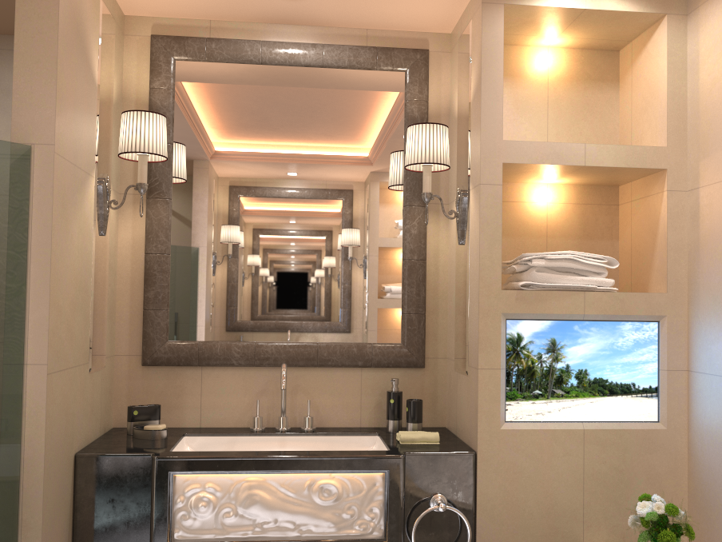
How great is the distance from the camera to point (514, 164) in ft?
8.19

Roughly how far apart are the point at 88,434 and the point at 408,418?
1151 millimetres

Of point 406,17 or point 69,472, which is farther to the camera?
point 406,17

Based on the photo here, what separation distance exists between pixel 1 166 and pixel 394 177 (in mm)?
3063

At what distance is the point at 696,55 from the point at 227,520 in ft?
7.44

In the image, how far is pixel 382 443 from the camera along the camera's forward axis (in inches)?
103

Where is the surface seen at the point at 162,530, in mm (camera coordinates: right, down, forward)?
(-633, 827, 2255)

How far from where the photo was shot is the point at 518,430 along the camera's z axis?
2.43 metres

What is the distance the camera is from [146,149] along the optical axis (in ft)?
8.26

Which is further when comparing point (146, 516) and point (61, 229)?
point (146, 516)

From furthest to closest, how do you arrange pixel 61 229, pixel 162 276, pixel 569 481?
pixel 162 276
pixel 569 481
pixel 61 229

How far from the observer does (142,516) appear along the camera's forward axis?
230 centimetres

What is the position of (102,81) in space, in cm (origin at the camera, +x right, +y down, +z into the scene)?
(-92, -67, 254)

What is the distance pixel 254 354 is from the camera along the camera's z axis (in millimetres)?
2808

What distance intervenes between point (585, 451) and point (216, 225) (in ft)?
5.35

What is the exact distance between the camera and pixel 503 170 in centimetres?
262

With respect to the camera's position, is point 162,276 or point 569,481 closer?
point 569,481

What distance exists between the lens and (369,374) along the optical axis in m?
2.89

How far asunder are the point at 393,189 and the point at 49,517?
1.71 metres

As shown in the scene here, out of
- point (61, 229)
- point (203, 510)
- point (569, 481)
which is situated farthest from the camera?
point (569, 481)

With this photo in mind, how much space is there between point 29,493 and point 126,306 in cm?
94

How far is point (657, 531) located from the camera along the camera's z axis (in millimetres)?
2172

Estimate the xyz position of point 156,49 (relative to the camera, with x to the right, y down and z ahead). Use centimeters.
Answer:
(-81, -88, 283)
